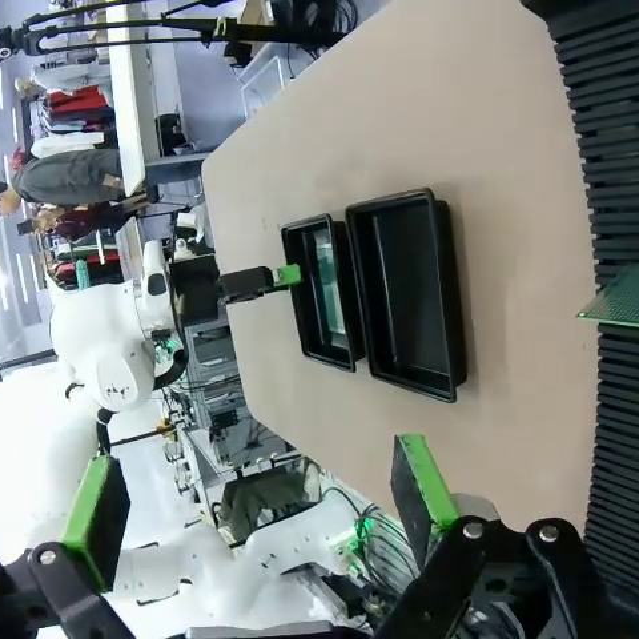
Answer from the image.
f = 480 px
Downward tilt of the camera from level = 27 degrees
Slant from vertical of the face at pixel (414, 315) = 88 degrees
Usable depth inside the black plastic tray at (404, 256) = 2.8 centimeters
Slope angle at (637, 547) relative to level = 2 degrees
